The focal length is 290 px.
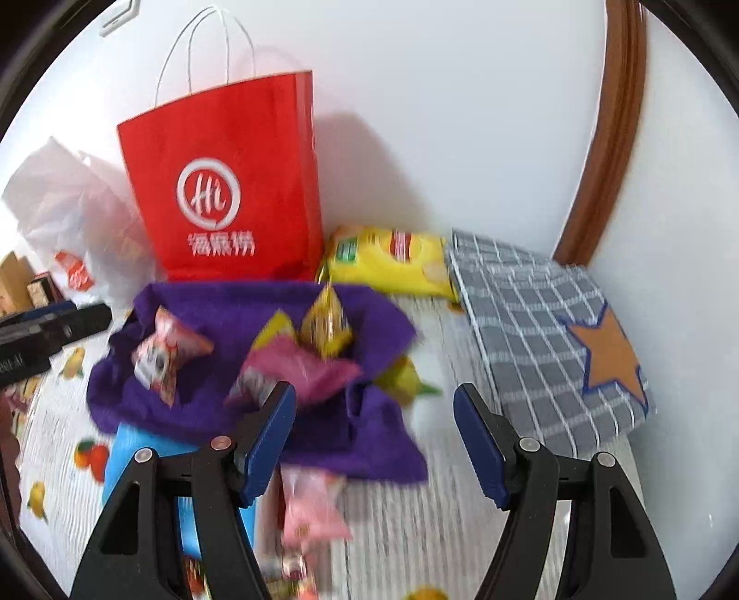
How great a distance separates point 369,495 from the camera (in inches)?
8.09

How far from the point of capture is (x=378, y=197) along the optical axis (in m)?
0.399

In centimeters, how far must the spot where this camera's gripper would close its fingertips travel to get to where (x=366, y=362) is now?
13.7

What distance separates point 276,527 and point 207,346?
0.208m

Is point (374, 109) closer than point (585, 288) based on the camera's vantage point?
Yes

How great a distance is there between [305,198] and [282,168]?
3.9cm

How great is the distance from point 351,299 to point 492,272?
8.14 inches

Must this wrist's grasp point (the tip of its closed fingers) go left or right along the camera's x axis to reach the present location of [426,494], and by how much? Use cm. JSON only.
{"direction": "right", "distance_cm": 4.2}

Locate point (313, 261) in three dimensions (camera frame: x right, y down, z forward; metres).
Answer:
(-0.074, -0.062, 0.331)

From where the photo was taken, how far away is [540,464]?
62 millimetres

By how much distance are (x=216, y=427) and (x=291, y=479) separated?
0.335 ft

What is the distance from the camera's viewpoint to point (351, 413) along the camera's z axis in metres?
0.225

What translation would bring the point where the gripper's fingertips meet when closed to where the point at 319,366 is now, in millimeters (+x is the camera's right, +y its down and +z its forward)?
(-49, 9, 110)

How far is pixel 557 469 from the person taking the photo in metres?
0.059

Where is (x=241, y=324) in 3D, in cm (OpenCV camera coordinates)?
(-16.3, 1.2, 32.0)

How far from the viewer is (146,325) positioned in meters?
0.287

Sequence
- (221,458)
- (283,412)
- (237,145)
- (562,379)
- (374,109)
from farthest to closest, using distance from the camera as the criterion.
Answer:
1. (374,109)
2. (562,379)
3. (237,145)
4. (283,412)
5. (221,458)

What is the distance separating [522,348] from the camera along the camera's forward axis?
292 millimetres

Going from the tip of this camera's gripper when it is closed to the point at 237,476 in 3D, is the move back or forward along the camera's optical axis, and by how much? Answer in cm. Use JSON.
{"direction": "back", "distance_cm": 6.6}

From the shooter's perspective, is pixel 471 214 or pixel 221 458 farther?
pixel 471 214

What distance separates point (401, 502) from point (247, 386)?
0.535ft

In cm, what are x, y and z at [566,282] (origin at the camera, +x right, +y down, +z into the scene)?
(30.5, -5.0, 37.9)

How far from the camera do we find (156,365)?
217 millimetres

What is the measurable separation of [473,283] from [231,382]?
11.56 inches

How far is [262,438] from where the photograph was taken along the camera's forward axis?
3.01 inches

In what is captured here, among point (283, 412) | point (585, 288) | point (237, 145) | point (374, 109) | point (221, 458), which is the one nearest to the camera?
point (221, 458)

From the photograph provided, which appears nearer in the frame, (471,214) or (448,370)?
(448,370)
